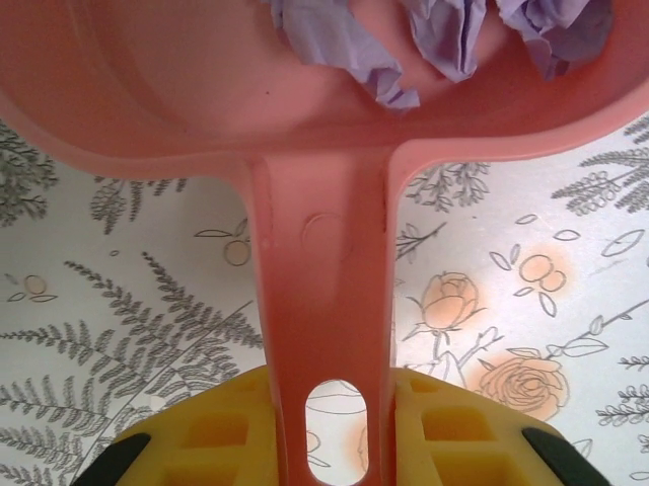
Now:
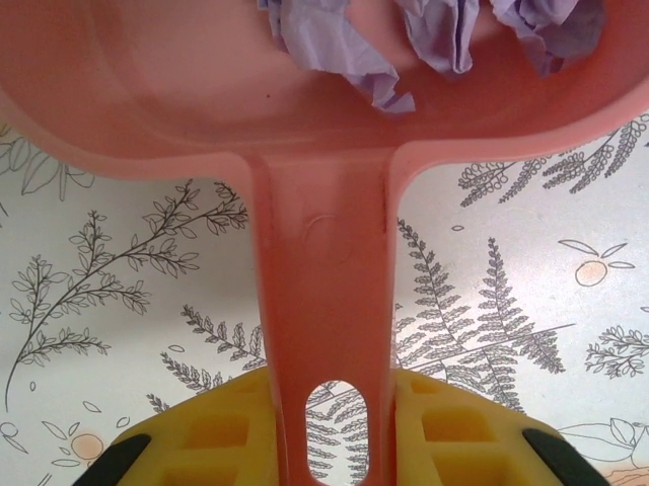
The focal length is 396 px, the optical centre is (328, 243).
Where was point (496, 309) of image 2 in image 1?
[183, 309]
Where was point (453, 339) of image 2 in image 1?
[168, 345]
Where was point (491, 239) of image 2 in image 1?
[143, 253]
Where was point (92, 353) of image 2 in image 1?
out of view
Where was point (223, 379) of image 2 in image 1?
[28, 431]
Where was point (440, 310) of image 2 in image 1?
[143, 324]
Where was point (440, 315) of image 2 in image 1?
[145, 328]
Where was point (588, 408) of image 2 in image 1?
hidden
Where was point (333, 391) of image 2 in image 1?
[108, 416]
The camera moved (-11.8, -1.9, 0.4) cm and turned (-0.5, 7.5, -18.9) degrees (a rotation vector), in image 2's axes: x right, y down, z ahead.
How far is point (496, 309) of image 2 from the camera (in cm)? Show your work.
In image 1: (183, 309)
Lens distortion: small
Corrected for the turn = (183, 309) rotated by (0.5, -7.5, 18.9) degrees = (108, 247)
Parallax in x = 108 - 496 = -388 px
Pixels from centre = 108 - 328 = -220 px
Depth = (focal length * move right - pixels from centre * move ahead) / parallax = (396 * (-11.8) - (-220) * 0.4) / (-388) = (-4672.8 - (-88)) / (-388) = -4584.8 / (-388) = 11.8 cm
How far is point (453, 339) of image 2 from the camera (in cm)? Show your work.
In image 1: (168, 345)
Lens distortion: small
Corrected for the turn = (168, 345) rotated by (0.5, -7.5, 18.9) degrees = (79, 278)
Parallax in x = 79 - 453 = -374 px
Pixels from centre = 79 - 328 = -249 px
Depth = (focal length * move right - pixels from centre * move ahead) / parallax = (396 * (-11.8) - (-249) * 0.4) / (-374) = (-4672.8 - (-99.6)) / (-374) = -4573.2 / (-374) = 12.2 cm
